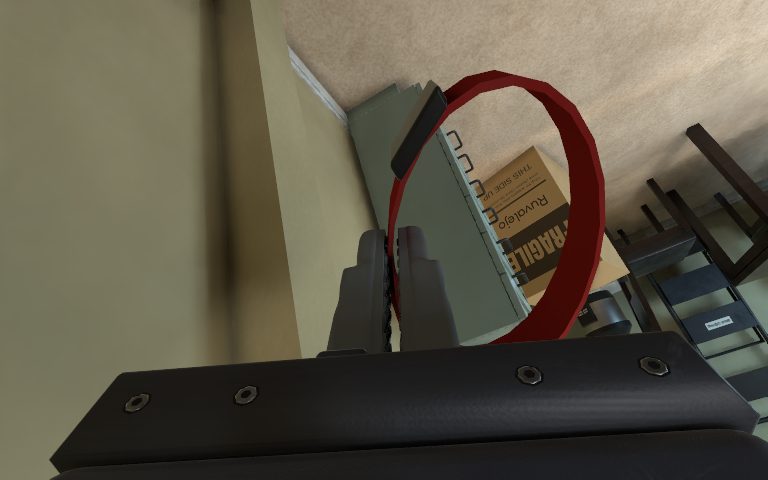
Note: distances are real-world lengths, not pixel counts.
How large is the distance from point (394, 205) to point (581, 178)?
70mm

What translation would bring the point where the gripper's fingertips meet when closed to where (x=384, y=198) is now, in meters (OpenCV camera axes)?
(-0.002, -0.139, 1.110)

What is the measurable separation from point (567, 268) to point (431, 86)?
9.6cm

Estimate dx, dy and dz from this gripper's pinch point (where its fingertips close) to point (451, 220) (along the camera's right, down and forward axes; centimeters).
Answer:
(19.2, -6.1, 97.1)

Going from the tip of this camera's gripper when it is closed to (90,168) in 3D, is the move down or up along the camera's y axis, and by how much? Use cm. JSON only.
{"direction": "up", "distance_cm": 8.1}

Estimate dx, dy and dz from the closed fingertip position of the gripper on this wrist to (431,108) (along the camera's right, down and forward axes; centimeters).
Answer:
(1.0, -4.4, -4.4)

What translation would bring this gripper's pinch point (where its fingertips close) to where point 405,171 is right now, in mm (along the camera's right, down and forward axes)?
(3, -26, -35)

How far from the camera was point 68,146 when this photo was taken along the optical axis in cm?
41.1

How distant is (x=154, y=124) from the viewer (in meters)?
0.543

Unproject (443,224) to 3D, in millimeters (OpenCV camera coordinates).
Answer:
(174, -45, 1142)

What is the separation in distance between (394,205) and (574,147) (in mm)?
67

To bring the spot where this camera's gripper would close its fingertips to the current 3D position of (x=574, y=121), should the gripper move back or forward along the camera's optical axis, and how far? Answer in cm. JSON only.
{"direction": "back", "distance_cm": 4.2}

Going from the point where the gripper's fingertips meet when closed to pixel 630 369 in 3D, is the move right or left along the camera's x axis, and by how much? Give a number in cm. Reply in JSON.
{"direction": "right", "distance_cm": 3.8}

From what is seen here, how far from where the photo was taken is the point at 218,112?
2.323 feet

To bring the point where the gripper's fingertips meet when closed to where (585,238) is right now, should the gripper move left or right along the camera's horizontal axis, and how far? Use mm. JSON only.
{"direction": "right", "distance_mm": 73}

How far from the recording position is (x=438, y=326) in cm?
10.0

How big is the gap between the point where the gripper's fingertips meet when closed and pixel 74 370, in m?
0.326

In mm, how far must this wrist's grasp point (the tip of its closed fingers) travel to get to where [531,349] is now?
95

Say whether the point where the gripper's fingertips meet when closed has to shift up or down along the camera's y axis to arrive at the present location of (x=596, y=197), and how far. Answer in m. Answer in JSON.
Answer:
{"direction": "up", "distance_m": 0.018}

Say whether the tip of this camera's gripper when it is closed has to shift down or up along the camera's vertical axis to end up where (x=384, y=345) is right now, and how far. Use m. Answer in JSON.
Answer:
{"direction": "down", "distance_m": 0.025}
